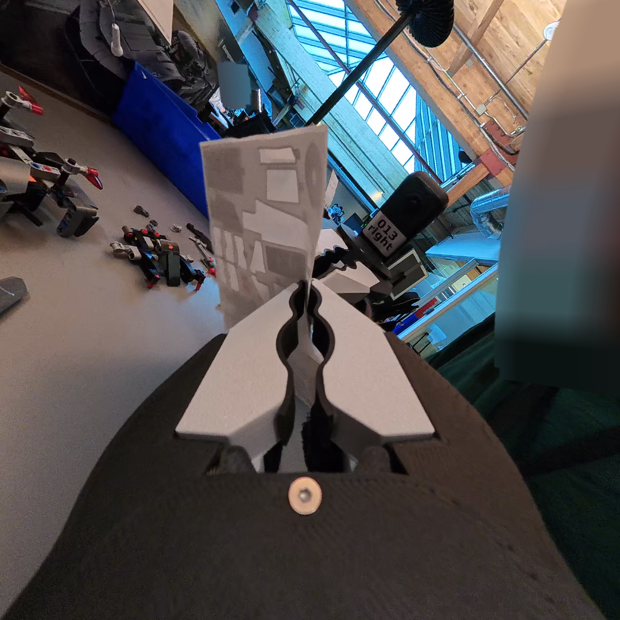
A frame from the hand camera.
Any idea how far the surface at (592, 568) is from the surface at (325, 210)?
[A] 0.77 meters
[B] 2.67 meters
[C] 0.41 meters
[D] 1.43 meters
B
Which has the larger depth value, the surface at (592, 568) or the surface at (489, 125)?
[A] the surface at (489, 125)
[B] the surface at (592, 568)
A
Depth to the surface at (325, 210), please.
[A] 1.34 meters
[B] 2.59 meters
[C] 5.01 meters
B
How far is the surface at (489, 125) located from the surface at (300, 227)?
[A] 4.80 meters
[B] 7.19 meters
A
